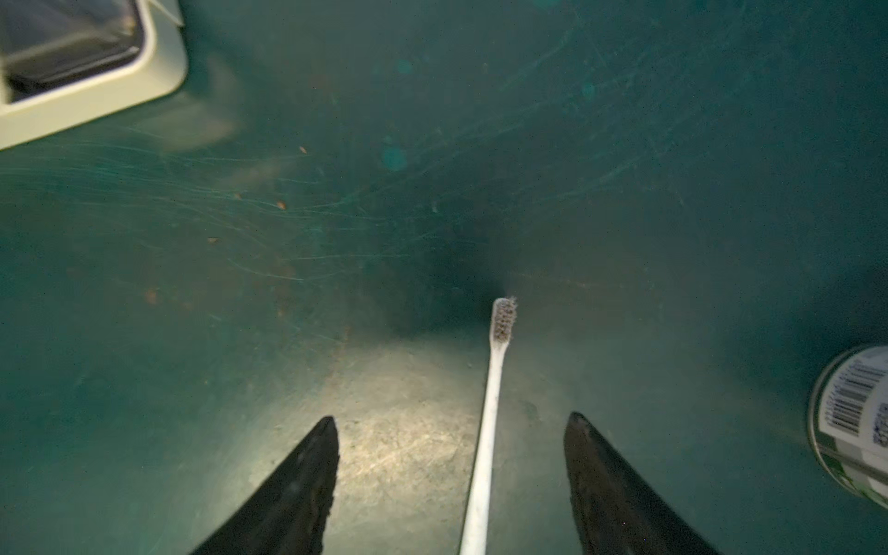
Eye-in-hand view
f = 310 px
Q: tcp to the white toothbrush at <504, 315> along the approach axis, how far
Report lengths in inches. Tell me briefly.
A: 2.8 inches from the fingertips.
Q: Is the white toothbrush at <504, 315> right of the gripper or left of it? Tell me briefly.
A: Right, I think.
